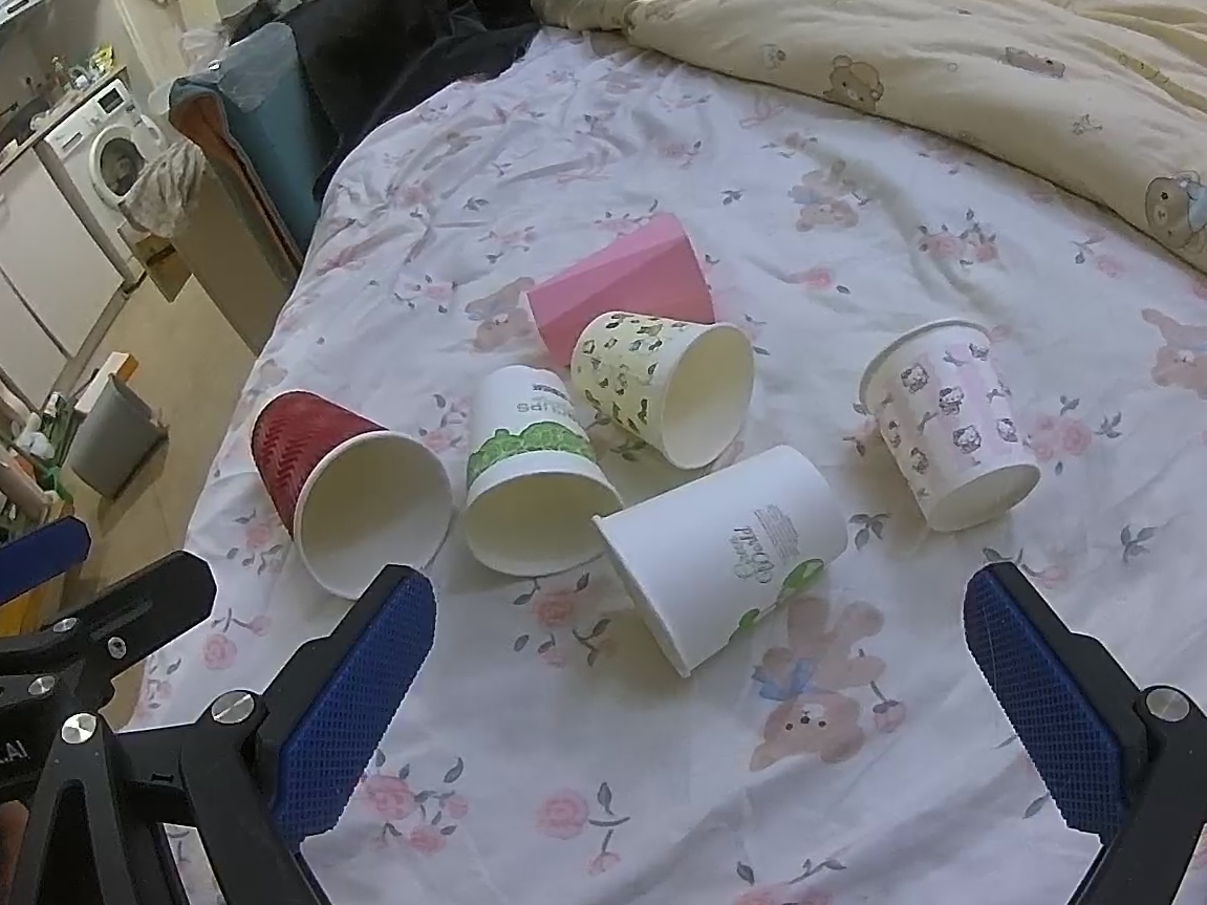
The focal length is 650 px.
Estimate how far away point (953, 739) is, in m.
0.20
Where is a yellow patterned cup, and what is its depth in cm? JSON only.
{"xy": [666, 382], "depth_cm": 28.1}
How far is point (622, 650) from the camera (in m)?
0.26
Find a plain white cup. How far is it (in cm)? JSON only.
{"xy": [726, 550], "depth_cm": 22.0}
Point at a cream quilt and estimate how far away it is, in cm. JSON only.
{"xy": [1093, 36], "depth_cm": 43.9}
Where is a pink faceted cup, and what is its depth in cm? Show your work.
Pixel: (619, 287)
Opposite edges: (534, 318), (698, 263)
Size in the image = sqrt((698 - 534)^2 + (318 - 263)^2) = 173 px
Actual size: about 9.6 cm
Distance from the camera = focal length * actual size / size in the image = 650 * 9.6 / 173 = 36.1 cm
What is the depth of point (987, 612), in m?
0.10
